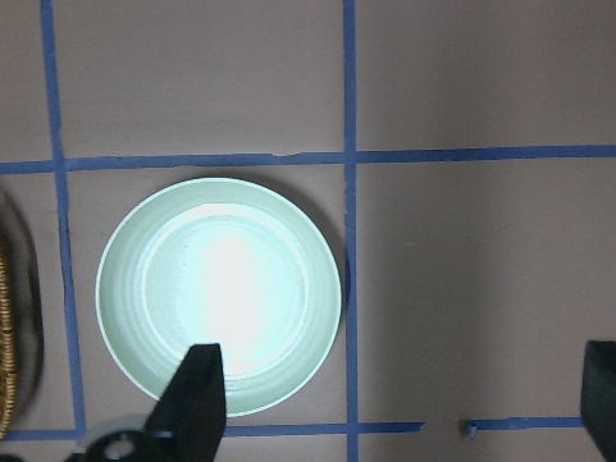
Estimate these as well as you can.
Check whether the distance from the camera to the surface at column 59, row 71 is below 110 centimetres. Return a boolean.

True

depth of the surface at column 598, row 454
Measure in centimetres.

52.7 centimetres

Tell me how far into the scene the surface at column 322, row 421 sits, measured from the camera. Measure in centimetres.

53.3 centimetres

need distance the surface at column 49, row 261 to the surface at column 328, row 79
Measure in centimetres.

27.8 centimetres

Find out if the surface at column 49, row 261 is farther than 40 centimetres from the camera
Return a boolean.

True

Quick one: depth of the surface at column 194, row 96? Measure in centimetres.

49.4 centimetres

